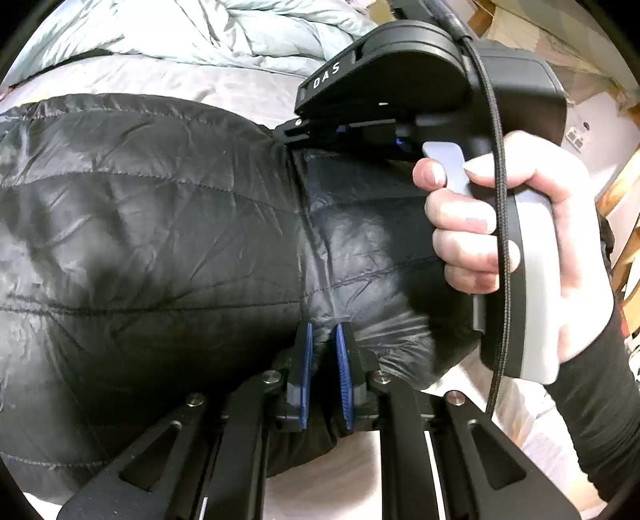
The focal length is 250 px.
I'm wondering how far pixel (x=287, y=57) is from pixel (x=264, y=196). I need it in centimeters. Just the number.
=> 54.4
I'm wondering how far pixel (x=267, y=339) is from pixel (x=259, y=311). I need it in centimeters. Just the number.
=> 1.3
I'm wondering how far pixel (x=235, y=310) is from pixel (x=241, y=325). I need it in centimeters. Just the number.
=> 0.7
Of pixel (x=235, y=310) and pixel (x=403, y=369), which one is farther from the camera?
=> pixel (x=403, y=369)
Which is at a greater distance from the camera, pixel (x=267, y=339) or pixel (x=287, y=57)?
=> pixel (x=287, y=57)
